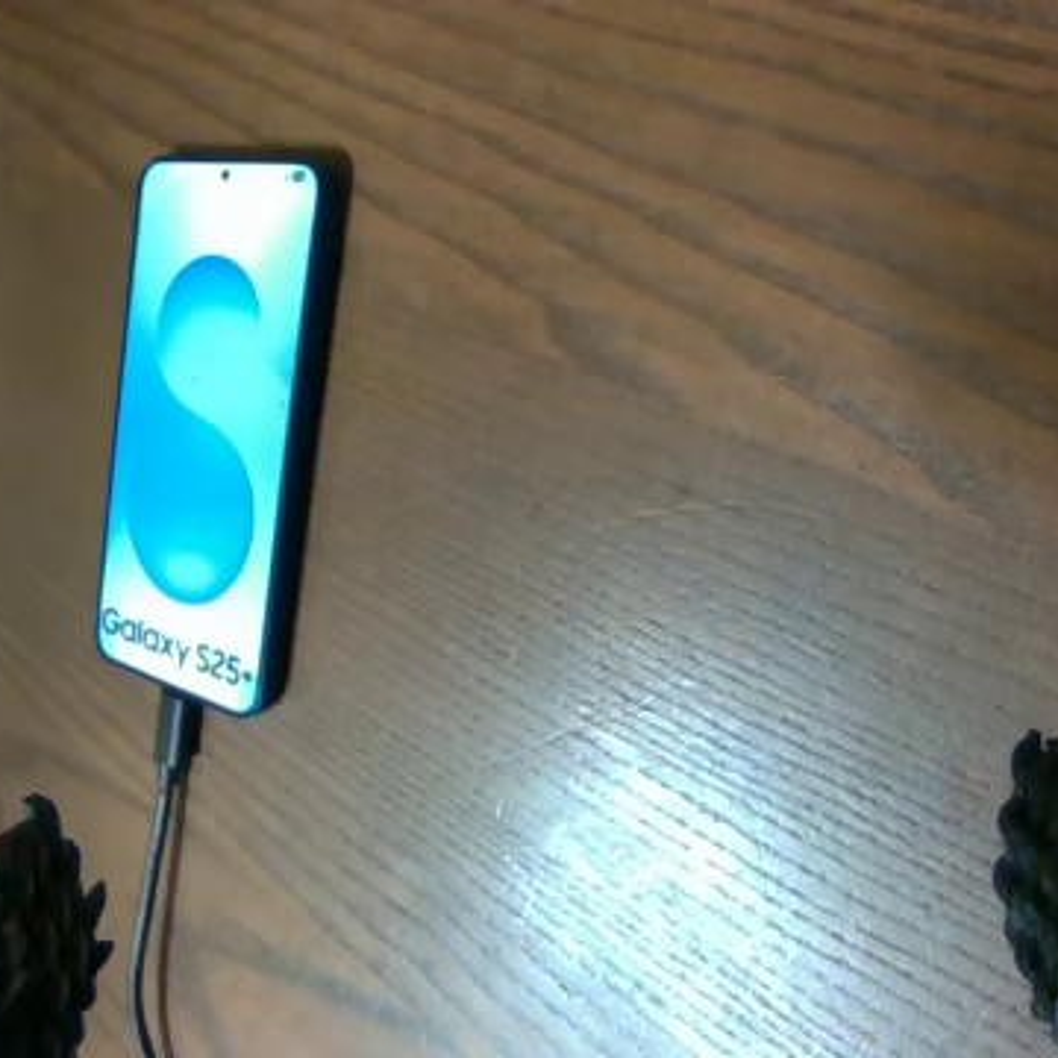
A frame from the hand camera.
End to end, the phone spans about 6.1 in.
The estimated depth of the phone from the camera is 10.3 in.
